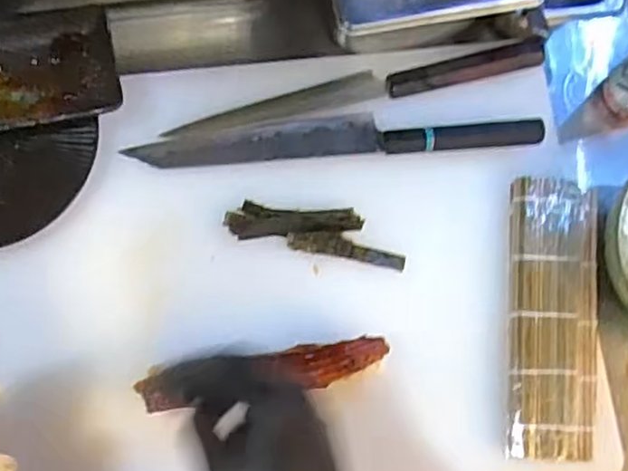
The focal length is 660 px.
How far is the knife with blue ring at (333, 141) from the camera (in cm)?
57.3
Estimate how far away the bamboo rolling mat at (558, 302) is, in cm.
56.1
